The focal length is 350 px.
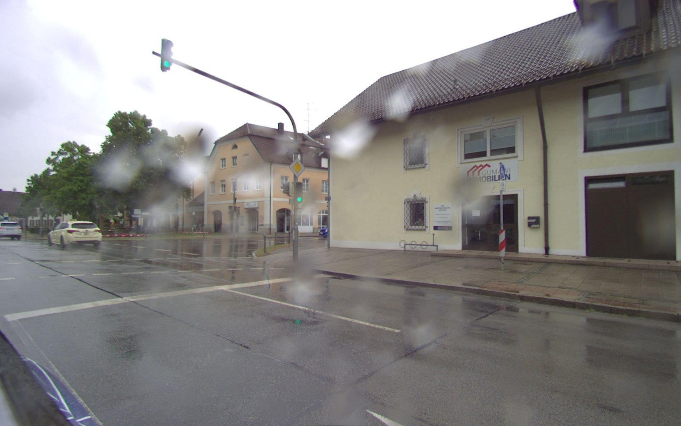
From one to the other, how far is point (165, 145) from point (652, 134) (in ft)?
133

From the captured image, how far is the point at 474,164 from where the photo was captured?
14180mm

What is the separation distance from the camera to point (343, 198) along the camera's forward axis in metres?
18.9

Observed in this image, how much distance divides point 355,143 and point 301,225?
25.0m

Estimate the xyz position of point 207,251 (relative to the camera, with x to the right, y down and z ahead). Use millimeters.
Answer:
(-16715, 5089, 46200)

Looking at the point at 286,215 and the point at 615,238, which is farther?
the point at 286,215

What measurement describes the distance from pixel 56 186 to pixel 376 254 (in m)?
58.0

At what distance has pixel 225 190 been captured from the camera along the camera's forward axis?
44.3 meters

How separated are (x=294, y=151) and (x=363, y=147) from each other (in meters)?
25.1

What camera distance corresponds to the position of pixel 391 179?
16.9 metres

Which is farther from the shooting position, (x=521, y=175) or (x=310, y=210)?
(x=310, y=210)

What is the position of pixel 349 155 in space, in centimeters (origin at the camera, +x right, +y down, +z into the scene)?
(75, -289, 1868)

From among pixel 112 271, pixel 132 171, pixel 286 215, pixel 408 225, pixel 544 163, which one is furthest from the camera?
pixel 286 215

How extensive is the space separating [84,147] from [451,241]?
6953 centimetres

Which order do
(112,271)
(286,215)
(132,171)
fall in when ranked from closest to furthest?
(112,271)
(132,171)
(286,215)

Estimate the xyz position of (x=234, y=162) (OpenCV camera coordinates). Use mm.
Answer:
(-12397, -5962, 43589)

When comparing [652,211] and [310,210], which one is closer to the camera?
[652,211]

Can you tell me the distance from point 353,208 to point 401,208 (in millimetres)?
2936

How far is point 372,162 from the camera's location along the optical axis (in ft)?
58.0

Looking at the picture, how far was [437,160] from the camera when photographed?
601 inches

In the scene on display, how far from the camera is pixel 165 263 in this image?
1307cm

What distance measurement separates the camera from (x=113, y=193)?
37.5 metres

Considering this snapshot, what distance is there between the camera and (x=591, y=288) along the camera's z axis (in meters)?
11.5
